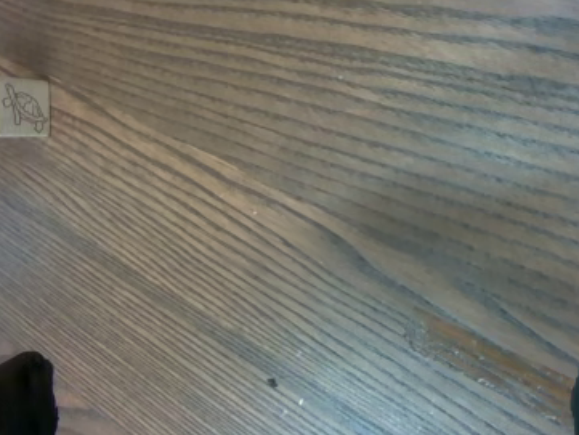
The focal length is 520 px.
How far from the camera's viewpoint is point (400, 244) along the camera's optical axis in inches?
8.10

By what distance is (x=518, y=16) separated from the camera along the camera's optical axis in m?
0.173

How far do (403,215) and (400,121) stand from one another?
0.122 ft

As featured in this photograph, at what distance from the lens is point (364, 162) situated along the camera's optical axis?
208 millimetres

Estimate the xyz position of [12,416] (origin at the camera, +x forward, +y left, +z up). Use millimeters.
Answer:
(84, 42, -30)

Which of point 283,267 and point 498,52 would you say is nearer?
point 498,52

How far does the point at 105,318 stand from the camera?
288 mm

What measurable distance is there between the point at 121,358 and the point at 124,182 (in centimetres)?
9.5

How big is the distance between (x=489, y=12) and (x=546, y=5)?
19 millimetres

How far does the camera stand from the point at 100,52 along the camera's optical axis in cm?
26.6

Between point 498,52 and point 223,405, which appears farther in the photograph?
point 223,405

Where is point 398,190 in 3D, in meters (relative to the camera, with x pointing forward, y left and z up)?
(0.203, -0.043, 0.011)

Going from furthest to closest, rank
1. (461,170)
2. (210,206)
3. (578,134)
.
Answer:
1. (210,206)
2. (461,170)
3. (578,134)

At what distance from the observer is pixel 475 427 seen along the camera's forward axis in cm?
20.1

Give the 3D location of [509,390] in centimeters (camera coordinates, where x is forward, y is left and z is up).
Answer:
(19.3, -8.3, -6.5)

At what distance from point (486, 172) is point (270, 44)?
10.5 cm

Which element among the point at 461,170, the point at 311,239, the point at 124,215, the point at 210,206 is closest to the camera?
the point at 461,170

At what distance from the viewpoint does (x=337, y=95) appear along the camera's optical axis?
209 millimetres

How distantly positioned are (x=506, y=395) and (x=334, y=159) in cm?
11.3

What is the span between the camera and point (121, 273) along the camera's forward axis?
0.279m

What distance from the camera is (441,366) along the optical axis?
204 mm

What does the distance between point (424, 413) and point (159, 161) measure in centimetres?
16.5
